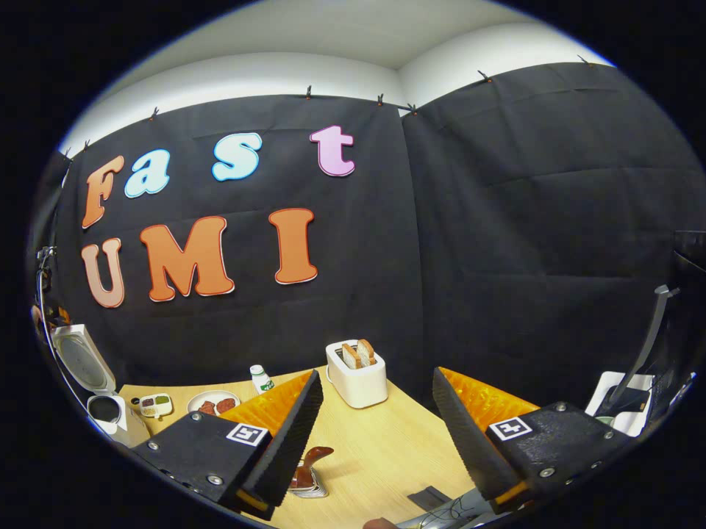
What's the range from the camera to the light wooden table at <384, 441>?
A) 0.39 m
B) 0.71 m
A)
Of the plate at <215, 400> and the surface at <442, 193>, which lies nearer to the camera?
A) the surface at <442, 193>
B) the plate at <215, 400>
B)
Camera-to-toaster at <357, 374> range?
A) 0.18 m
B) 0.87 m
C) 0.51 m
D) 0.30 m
C)
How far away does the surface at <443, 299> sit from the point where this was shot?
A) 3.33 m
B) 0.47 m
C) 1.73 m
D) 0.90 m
D)
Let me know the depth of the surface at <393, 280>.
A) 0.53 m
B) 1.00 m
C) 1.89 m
B)
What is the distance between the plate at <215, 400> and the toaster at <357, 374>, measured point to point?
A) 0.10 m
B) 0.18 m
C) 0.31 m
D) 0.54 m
D)
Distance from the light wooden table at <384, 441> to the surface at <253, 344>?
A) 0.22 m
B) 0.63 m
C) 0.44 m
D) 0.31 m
B)
